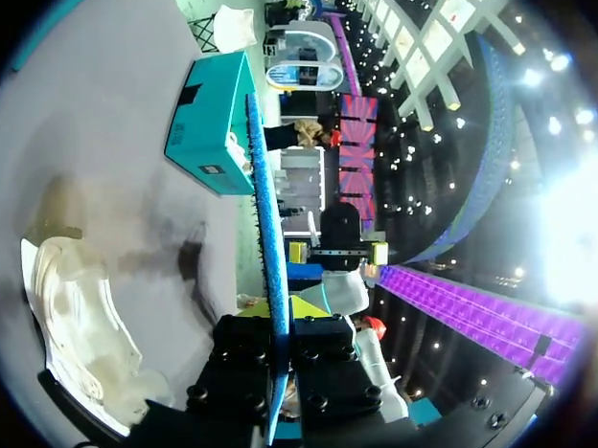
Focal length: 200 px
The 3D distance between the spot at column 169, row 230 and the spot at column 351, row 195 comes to six hundred eighty centimetres.
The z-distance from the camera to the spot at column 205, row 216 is fifty-six centimetres.
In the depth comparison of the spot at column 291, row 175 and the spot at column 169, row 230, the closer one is the spot at column 169, row 230.
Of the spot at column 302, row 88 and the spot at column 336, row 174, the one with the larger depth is the spot at column 336, row 174.
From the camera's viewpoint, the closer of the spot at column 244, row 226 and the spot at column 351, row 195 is the spot at column 244, row 226.
